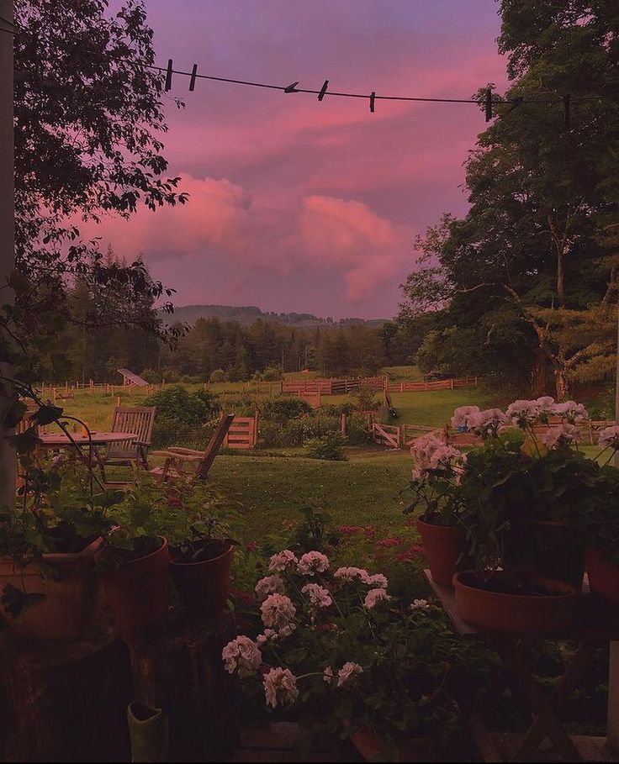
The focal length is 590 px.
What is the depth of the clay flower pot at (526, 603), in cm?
109.9
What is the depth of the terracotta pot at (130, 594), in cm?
131.6
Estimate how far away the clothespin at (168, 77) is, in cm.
264.4
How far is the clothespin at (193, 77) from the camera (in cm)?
259.0
